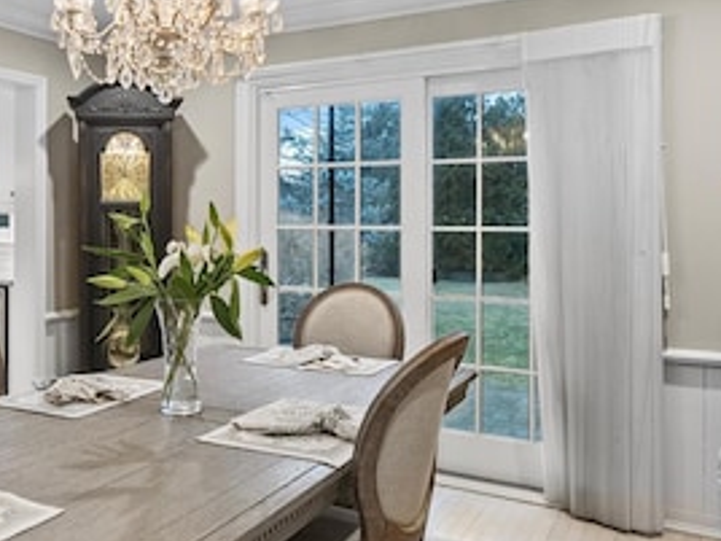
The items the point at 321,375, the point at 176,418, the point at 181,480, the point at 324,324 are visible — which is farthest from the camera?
the point at 324,324

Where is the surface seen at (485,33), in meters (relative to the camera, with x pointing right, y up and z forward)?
(0.55, 1.12, 3.86)

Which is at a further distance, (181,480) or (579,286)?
(579,286)

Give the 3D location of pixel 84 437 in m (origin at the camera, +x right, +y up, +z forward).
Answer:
(-0.67, -0.41, 1.85)

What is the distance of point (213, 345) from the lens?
10.6 ft

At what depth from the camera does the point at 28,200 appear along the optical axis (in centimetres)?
409

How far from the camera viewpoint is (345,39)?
410 cm

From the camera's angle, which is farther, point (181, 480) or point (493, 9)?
point (493, 9)

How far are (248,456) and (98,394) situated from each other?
0.67m

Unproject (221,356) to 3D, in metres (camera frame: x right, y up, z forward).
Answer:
(-0.54, -0.33, 2.99)

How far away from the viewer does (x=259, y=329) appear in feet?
14.2

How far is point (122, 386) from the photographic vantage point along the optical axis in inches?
93.1

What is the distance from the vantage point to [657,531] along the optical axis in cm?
368

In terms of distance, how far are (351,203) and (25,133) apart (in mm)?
1836

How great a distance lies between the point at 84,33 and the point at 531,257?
237 cm

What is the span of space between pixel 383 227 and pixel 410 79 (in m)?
0.76

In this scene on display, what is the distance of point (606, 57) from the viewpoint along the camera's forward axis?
3.63 m

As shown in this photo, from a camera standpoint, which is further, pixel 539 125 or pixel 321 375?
pixel 539 125

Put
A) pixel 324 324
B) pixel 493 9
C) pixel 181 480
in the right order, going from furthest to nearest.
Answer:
1. pixel 493 9
2. pixel 324 324
3. pixel 181 480

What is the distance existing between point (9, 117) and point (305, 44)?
1.72 metres

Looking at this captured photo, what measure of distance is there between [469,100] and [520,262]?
2.67 ft

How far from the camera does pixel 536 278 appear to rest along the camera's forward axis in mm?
3811

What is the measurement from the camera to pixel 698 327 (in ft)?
12.0
